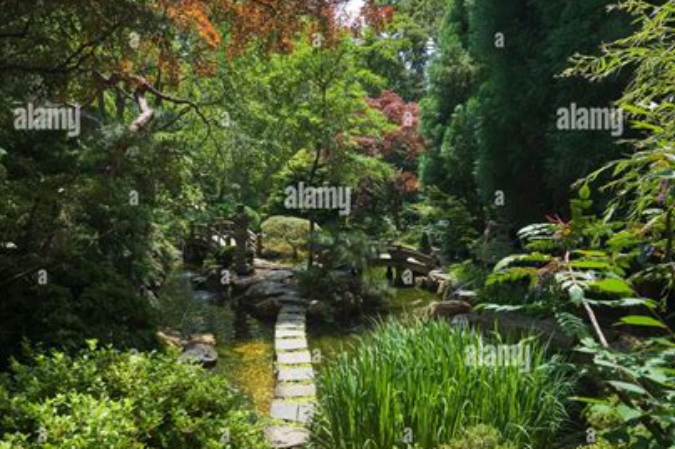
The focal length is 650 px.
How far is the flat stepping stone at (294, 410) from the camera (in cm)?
550.0
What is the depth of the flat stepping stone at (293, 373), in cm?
648.4
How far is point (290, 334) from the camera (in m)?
8.14
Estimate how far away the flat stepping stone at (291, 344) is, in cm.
766.4
